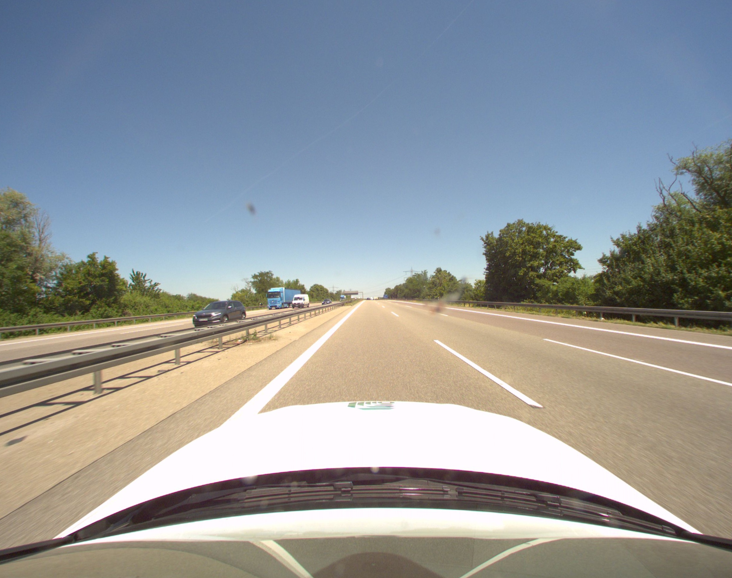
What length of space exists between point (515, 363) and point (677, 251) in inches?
601

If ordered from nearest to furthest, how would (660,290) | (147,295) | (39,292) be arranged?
1. (660,290)
2. (39,292)
3. (147,295)

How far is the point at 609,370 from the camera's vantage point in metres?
5.67

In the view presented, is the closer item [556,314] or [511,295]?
[556,314]

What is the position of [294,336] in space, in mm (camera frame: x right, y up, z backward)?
(-2840, -1858, -11412)

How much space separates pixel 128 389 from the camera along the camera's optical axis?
5.00 metres

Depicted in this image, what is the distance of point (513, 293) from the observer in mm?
33275

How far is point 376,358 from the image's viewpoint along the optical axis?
22.7 feet

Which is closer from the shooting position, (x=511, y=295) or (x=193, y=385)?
(x=193, y=385)

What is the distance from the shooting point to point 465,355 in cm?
722

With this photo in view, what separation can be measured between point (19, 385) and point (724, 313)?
18977 mm

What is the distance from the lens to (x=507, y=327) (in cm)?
1328

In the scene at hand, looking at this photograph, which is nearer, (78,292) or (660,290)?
(660,290)

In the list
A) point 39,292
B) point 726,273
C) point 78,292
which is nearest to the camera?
point 726,273

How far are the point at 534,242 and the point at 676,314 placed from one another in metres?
21.3

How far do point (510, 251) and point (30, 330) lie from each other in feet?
138

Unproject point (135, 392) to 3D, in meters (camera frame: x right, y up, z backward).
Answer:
(-3.89, -1.72, -4.85)

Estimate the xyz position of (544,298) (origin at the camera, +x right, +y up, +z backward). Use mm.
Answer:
(18145, -967, -29096)

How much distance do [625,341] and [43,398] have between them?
14.1 m

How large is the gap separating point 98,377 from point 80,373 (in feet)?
7.35

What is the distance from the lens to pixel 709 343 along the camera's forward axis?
8.63m

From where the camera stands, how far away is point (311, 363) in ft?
21.5

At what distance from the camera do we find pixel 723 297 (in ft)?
43.3
